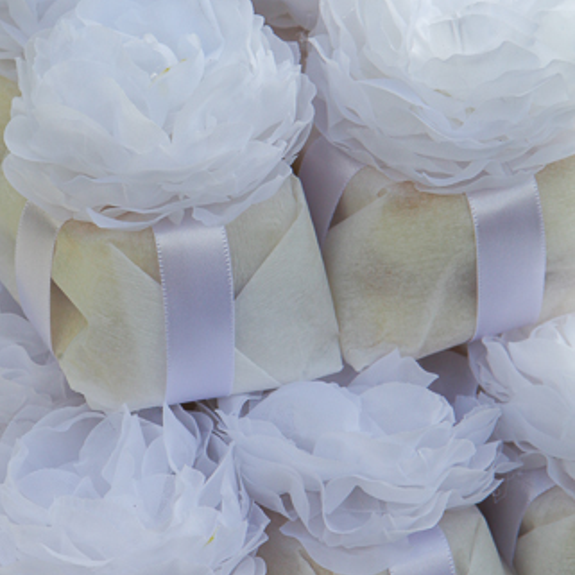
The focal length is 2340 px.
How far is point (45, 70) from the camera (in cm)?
47.3
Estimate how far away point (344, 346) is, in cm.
50.3
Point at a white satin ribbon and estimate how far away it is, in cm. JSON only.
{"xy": [507, 257], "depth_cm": 49.4}
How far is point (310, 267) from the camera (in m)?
0.490
